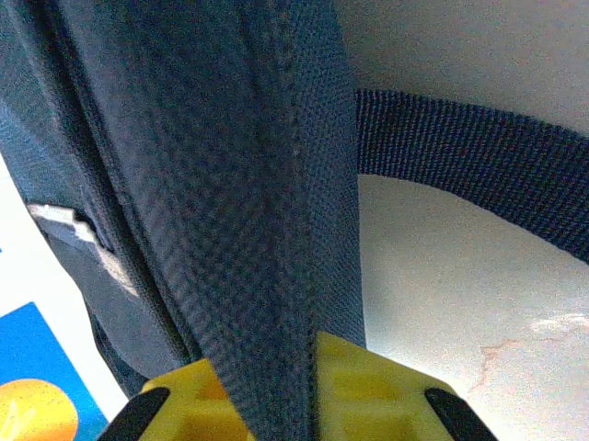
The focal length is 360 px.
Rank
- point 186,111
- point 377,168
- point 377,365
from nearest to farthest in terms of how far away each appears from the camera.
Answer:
1. point 186,111
2. point 377,365
3. point 377,168

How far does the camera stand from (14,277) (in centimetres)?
66.3

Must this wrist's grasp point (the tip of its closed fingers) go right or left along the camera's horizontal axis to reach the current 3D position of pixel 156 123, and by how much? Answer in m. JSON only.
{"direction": "left", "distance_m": 0.018}

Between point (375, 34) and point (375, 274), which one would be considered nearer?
point (375, 34)

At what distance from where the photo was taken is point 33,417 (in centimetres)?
61.2

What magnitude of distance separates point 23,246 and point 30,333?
0.16 meters

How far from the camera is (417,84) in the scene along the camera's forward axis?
0.08 meters

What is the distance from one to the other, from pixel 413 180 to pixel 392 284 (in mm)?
40

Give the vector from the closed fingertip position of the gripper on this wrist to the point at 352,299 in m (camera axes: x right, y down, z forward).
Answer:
(0.016, -0.010, 0.014)

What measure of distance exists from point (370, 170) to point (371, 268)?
0.04 metres

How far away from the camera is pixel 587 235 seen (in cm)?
7.1

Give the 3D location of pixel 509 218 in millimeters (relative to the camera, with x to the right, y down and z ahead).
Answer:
(49, -1, 80)

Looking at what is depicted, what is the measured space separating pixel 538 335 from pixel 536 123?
53 millimetres

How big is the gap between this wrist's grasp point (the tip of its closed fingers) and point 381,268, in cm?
4.1

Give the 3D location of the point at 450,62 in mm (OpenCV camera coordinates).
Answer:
(33, -33, 74)

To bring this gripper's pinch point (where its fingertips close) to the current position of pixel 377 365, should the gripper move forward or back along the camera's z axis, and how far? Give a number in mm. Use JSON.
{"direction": "back", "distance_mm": 21}

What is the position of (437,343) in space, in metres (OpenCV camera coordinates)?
(0.047, 0.040, 0.116)

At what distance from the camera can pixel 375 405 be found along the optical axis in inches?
2.35

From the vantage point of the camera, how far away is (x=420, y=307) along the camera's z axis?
114 mm

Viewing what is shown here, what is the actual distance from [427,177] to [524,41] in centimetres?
3.4

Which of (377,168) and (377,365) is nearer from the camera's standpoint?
(377,365)

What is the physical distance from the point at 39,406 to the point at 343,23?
31.12 inches

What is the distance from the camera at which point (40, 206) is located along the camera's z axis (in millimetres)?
210

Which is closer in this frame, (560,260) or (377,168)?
(560,260)

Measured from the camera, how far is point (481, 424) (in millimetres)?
55

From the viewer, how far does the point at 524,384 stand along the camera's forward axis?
0.10 m

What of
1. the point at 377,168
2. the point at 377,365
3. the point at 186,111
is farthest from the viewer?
the point at 377,168
